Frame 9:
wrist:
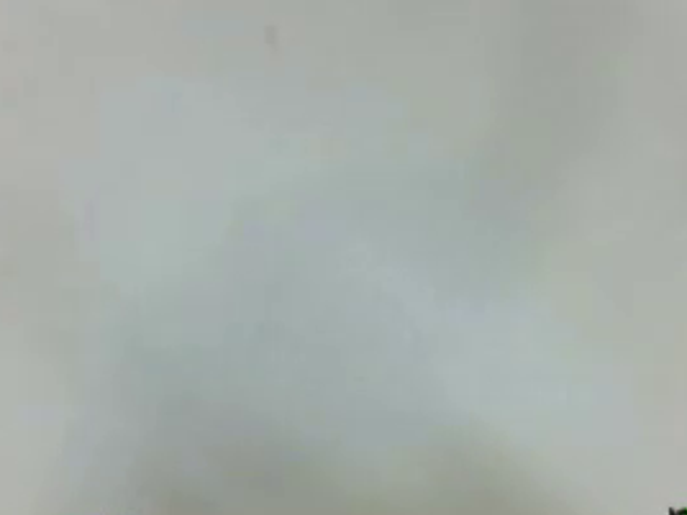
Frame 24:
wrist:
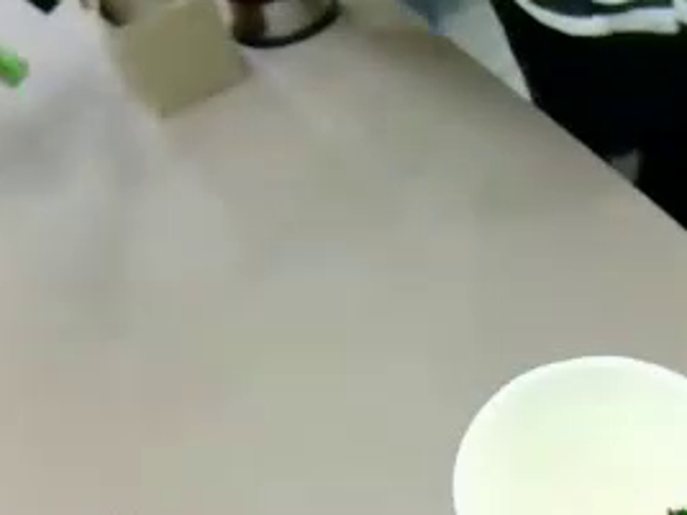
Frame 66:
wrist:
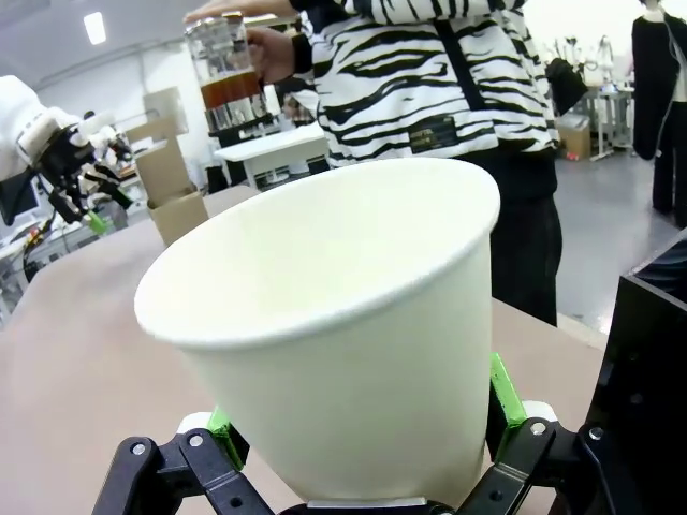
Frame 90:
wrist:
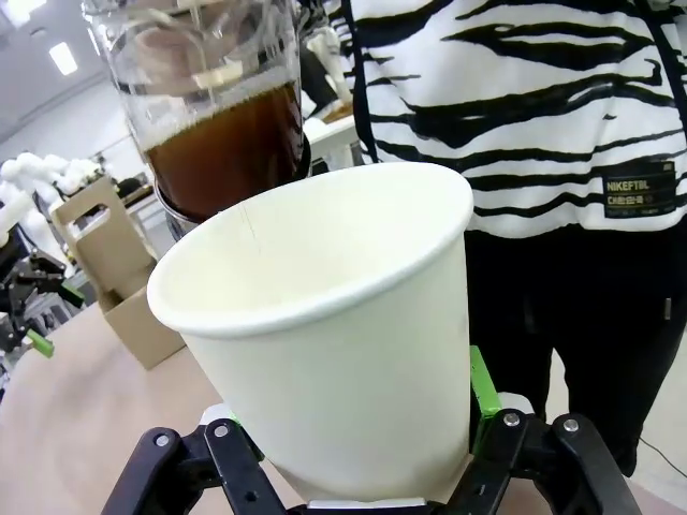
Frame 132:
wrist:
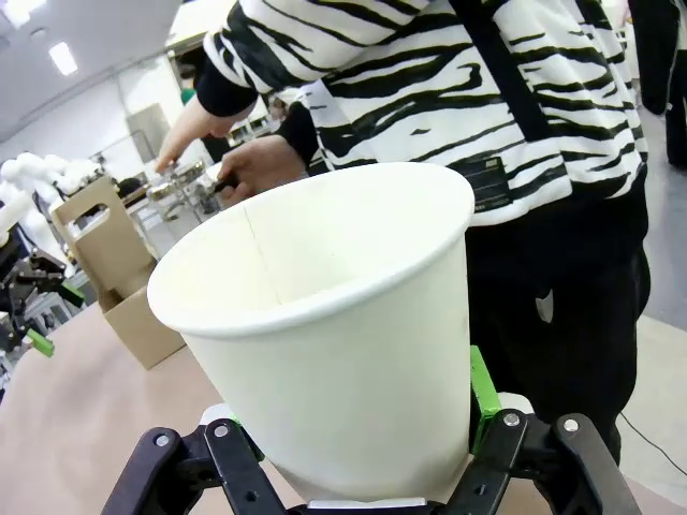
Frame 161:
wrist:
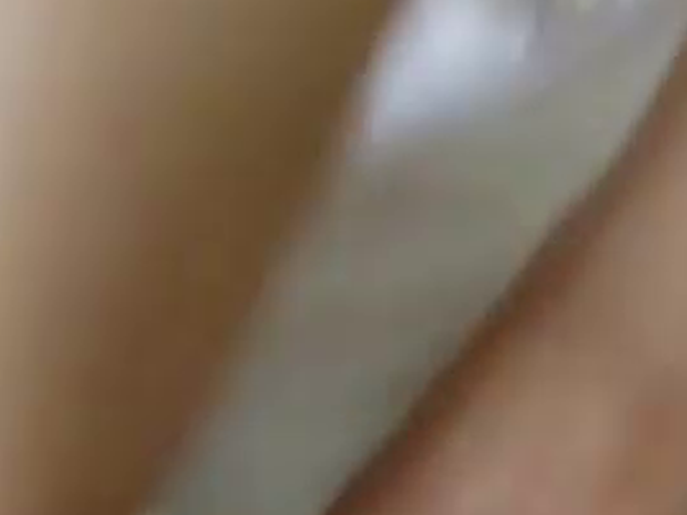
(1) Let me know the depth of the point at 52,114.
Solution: About 1.9 inches from the camera.
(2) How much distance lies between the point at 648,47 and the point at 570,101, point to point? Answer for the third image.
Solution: They're about 70.5 inches apart.
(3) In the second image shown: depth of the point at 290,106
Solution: About 28.4 inches.
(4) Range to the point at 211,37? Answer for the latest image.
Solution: Approximately 1.9 inches.
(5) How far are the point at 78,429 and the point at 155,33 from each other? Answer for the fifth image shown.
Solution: About 212.8 inches apart.
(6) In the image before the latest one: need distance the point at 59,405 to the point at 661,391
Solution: About 57.6 inches apart.
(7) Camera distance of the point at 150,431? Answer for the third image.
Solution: The depth is 10.2 inches.
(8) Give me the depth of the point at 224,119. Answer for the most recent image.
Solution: 2.0 inches or so.
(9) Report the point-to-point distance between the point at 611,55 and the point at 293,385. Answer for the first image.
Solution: About 5.4 inches.
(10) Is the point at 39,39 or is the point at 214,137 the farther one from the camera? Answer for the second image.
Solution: It would be the point at 39,39.
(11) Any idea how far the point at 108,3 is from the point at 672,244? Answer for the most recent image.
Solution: About 1.3 inches, straight-line.
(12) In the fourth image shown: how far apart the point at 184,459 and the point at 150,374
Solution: Somewhere around 15.2 inches.
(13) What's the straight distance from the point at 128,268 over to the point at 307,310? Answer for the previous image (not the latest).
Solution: ~19.8 inches
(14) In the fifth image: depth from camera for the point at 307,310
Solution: That's 2.5 inches.
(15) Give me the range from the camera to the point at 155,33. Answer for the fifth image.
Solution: 161.0 inches.
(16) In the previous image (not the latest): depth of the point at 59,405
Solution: The camera is 16.7 inches from the point at 59,405.
